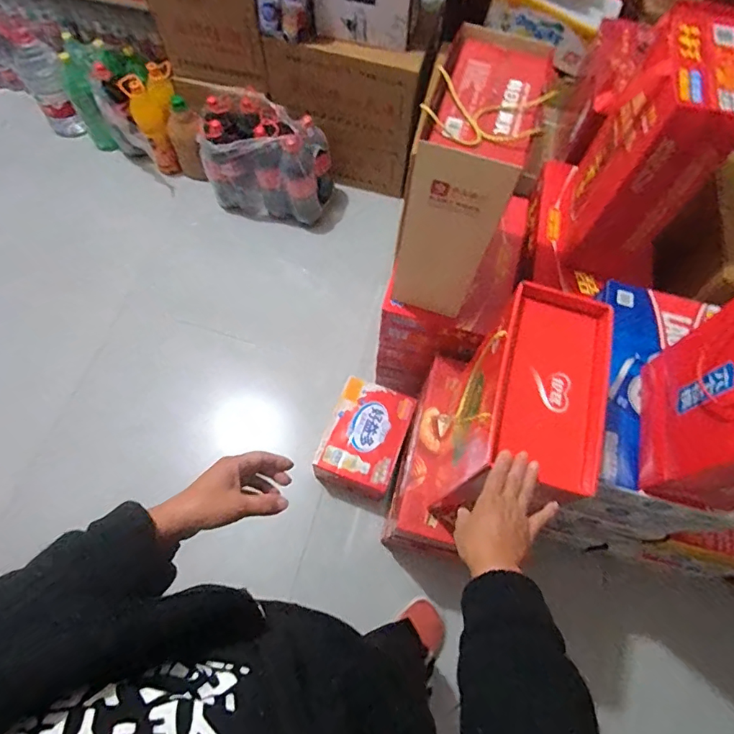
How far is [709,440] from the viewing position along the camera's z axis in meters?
0.634

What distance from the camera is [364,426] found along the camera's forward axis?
4.184ft

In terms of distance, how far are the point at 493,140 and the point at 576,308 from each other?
0.891ft

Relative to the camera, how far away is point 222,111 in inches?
60.61

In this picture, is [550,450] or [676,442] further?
[676,442]

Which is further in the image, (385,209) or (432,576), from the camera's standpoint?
(385,209)

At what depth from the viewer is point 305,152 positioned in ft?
4.950

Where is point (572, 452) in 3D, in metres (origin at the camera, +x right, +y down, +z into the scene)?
(0.263, 0.110, 0.613)

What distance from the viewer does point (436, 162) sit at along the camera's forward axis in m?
0.700

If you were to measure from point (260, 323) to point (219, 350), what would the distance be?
26.2 centimetres

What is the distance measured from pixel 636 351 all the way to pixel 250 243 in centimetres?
144.1

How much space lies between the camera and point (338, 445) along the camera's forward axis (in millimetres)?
1247

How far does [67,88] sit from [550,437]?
1988 mm

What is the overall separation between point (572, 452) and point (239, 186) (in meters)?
1.453

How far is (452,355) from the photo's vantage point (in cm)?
111.0

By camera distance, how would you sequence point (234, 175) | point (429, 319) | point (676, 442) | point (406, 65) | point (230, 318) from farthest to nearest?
1. point (230, 318)
2. point (234, 175)
3. point (406, 65)
4. point (429, 319)
5. point (676, 442)

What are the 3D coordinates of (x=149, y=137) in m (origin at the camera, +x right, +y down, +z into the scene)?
(-0.763, -0.806, 1.675)

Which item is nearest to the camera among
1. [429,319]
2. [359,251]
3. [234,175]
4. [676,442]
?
[676,442]

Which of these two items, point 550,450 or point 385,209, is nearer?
point 550,450

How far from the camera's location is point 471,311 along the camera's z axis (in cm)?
110.2

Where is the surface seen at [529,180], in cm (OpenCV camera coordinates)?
(45.9, -52.4, 134.6)

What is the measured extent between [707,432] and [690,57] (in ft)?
2.061

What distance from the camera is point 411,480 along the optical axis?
40.23 inches
